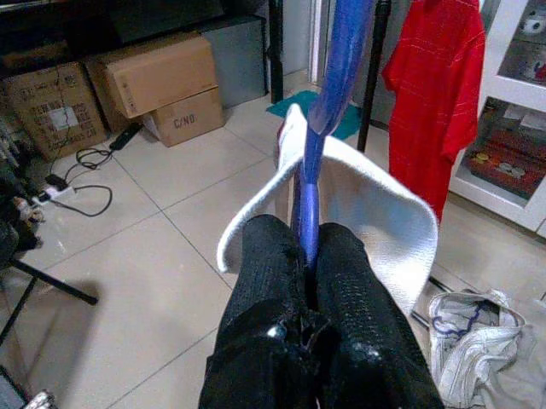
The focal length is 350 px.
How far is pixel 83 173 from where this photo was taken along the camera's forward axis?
1481mm

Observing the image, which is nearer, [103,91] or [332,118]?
[332,118]

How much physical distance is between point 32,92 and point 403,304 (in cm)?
168.0

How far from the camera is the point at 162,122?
150.7cm

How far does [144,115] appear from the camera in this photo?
62.20 inches

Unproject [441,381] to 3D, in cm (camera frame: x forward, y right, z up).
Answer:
(75.3, 37.1, -40.2)

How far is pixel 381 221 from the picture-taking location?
110mm

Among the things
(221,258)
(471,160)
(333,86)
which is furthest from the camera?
(471,160)

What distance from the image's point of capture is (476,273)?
0.985 m

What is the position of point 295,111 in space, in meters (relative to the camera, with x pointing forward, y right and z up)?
(0.130, 0.008, 0.033)

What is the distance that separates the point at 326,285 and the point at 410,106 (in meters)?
0.699

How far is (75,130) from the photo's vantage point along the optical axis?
5.073 ft

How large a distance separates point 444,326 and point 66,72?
1.617 meters

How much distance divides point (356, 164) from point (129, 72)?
1460 millimetres

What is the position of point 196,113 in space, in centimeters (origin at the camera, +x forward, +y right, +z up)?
(156.5, -34.8, 38.9)

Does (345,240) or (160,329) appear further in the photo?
(160,329)

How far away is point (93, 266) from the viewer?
108.7cm

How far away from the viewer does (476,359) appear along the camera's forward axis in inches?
29.26

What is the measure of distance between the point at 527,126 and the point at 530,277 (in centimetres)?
42.4

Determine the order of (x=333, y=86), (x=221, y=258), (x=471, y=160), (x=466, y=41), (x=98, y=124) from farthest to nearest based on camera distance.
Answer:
(x=98, y=124), (x=471, y=160), (x=466, y=41), (x=221, y=258), (x=333, y=86)

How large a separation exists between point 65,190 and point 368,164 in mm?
1546

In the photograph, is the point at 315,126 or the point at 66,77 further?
the point at 66,77

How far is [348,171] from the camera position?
0.349ft
